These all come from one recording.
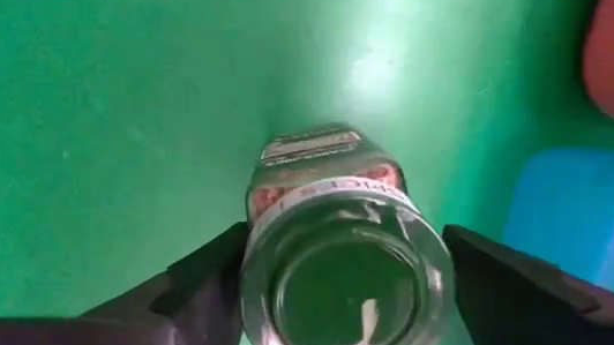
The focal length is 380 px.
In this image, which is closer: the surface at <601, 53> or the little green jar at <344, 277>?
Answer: The little green jar at <344, 277>.
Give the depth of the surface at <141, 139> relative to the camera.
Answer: 17.0 cm.
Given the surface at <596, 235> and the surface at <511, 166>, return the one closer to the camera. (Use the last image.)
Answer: The surface at <596, 235>.
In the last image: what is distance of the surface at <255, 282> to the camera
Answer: 7.8 cm.
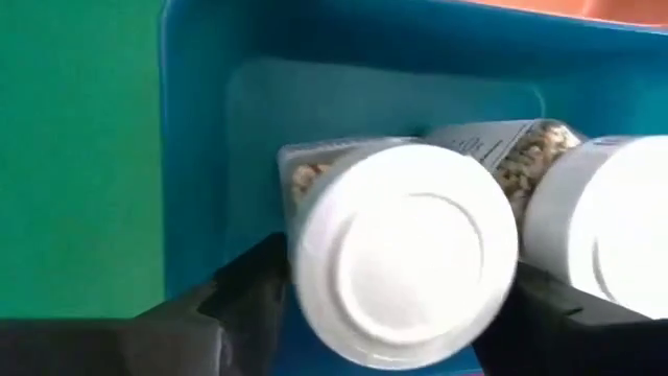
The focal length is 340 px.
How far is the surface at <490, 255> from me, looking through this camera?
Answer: 6.5 cm.
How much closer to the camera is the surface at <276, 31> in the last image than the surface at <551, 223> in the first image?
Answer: 2.5 cm.
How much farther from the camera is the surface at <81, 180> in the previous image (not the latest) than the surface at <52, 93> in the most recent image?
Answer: 3.6 cm.
